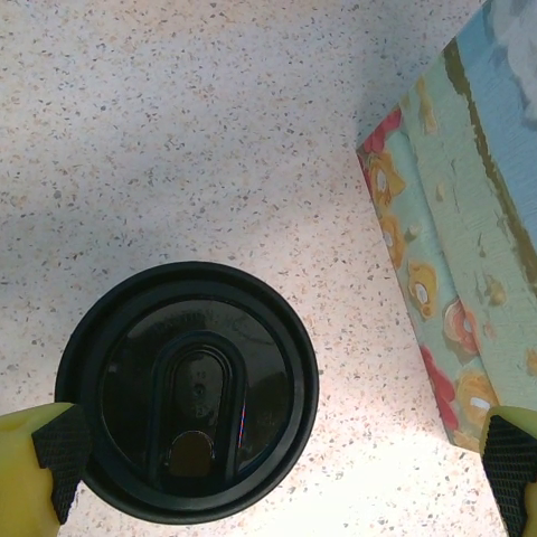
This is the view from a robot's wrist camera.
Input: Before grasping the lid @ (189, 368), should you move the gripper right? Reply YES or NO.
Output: NO
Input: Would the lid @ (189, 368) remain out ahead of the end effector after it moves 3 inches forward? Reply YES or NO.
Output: NO
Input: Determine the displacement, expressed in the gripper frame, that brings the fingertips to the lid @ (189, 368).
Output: 1.2 inches left, 0.8 inches down, 1.7 inches forward
